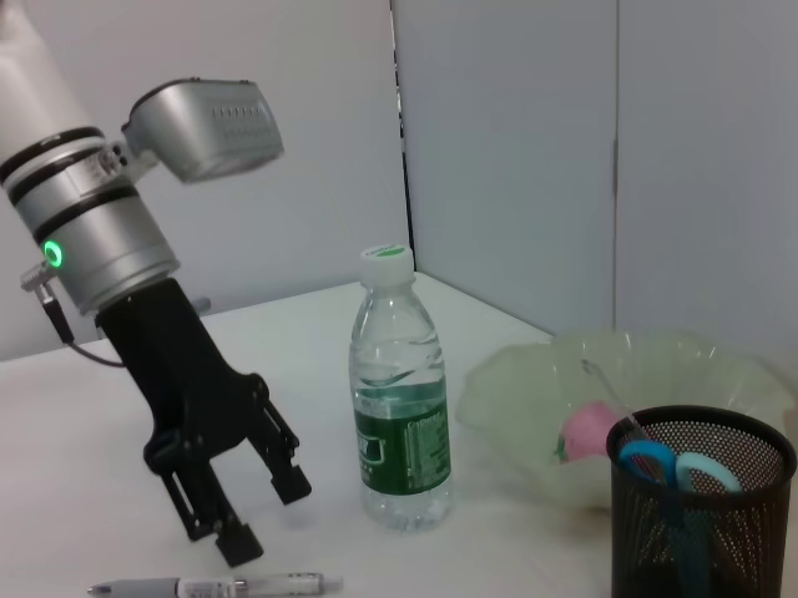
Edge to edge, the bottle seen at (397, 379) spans 5.6 cm.
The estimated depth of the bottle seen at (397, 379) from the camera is 44.5 cm.
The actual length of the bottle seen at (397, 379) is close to 18.1 cm.
